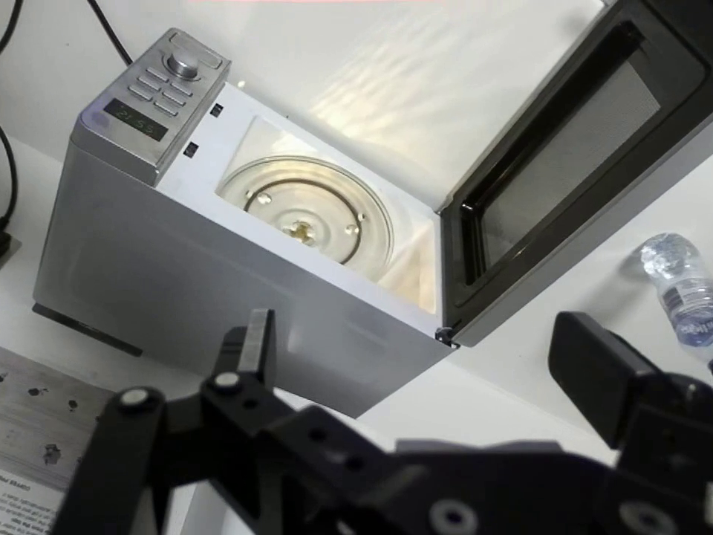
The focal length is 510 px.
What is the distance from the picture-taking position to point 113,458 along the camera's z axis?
8.6cm

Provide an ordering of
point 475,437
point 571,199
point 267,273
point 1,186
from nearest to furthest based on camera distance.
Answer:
point 571,199 < point 267,273 < point 1,186 < point 475,437

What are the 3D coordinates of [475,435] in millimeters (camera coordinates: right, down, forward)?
(208, 297, 921)

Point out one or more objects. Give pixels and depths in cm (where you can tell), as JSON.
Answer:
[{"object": "round glass turntable", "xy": [318, 215]}, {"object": "microwave", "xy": [177, 283], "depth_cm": 53.1}]

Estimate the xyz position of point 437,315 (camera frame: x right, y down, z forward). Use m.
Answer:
(0.090, 0.054, 0.583)

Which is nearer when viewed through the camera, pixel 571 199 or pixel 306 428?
pixel 306 428

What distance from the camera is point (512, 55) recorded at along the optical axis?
59.4 cm

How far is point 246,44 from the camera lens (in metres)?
0.605

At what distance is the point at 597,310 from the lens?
857 mm

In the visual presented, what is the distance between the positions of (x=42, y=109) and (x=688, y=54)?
0.750 m

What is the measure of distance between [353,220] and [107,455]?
639 millimetres

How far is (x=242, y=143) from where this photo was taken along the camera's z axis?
0.643 metres

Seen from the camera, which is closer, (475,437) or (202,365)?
(202,365)

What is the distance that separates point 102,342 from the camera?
24.62 inches

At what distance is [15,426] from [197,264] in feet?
0.895

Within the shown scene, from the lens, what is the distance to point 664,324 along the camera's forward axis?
0.865 m

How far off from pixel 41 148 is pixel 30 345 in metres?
0.326

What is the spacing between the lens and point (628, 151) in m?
0.413
